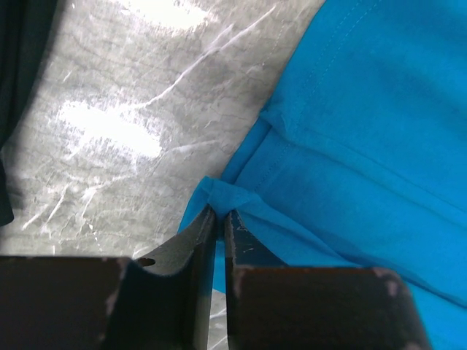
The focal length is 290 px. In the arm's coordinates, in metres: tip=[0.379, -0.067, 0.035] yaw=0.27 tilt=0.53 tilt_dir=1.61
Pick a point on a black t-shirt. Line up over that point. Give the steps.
Black t-shirt: pixel (25, 18)
Going straight down, the gripper lands at: (217, 193)
Gap right in the image ≈ -0.079 m
Gap up in the image ≈ 0.089 m
Image right, in the arm's axes = (cos(yaw), sin(yaw)) = (cos(0.27), sin(0.27)) = (0.964, 0.267)
Image up, in the arm's axes = (-sin(yaw), cos(yaw)) = (-0.267, 0.964)
Move = gap right × image right + gap up × image up = -0.079 × (0.964, 0.267) + 0.089 × (-0.267, 0.964) = (-0.100, 0.065) m
Goal = tip + move = (0.379, -0.067) + (-0.100, 0.065) = (0.279, -0.002) m
Length of the move = √((-0.100)² + 0.065²) = 0.119 m
Lined up to begin with (within 0.02 m)? 0.119 ≥ 0.02, so no
